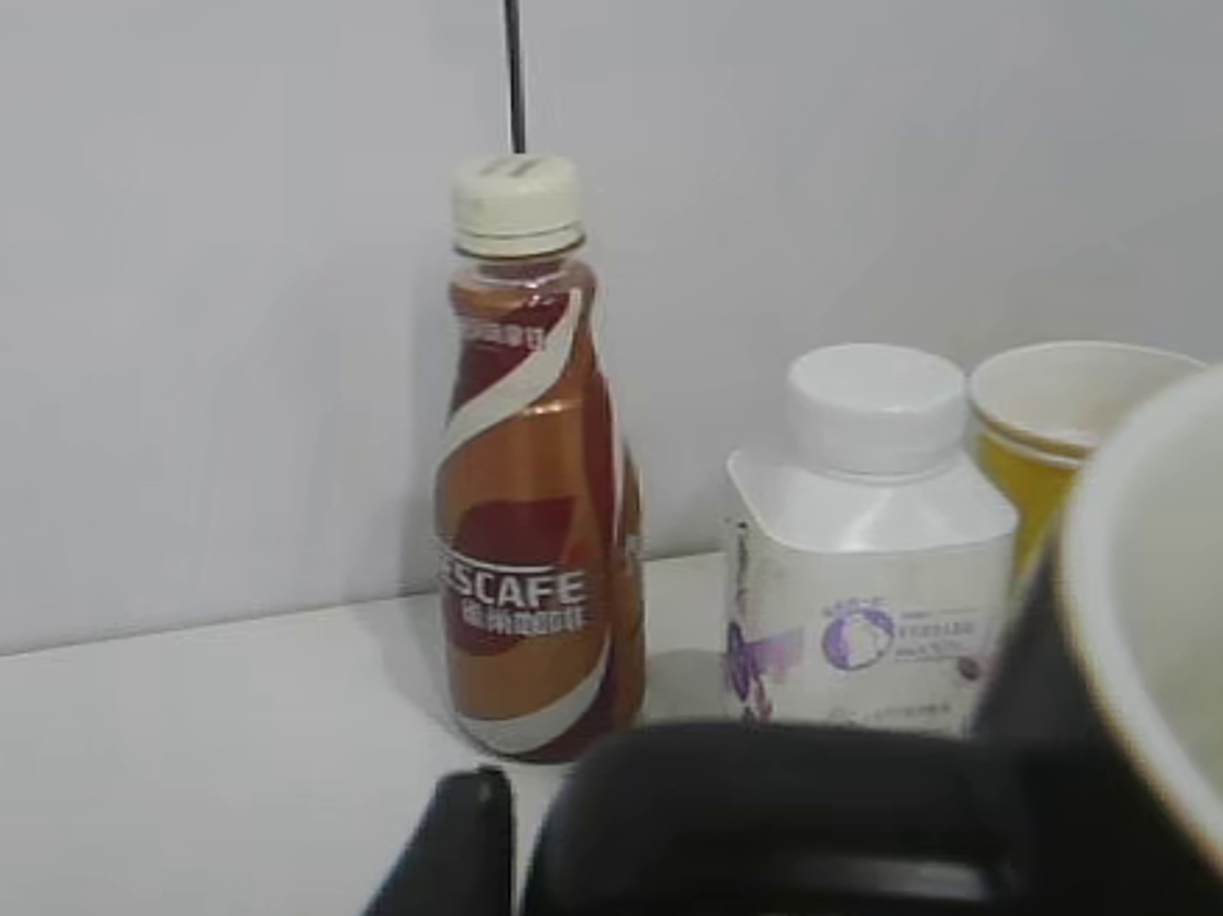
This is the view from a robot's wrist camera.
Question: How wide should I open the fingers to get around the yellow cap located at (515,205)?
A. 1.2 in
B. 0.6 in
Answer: A.

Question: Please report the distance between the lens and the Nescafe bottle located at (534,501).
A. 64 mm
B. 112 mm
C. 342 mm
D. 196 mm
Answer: C.

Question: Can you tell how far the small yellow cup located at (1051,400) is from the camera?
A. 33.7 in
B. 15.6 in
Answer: B.

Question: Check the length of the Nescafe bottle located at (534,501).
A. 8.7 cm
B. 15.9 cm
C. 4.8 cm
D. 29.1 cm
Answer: B.

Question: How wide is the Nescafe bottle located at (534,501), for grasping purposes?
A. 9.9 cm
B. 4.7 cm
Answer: B.

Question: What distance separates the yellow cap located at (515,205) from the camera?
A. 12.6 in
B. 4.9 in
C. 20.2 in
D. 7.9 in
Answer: A.

